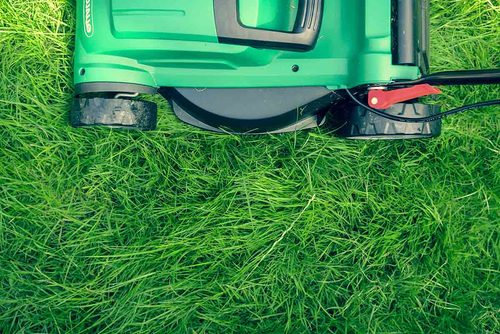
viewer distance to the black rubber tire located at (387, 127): 0.757 m
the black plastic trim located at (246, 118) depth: 0.785 m
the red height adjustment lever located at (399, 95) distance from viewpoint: 0.710 m
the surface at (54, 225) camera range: 0.836 m
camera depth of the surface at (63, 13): 0.848 m
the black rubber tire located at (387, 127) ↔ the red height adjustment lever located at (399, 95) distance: 0.063 m
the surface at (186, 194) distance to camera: 0.846 m
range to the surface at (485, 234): 0.886 m
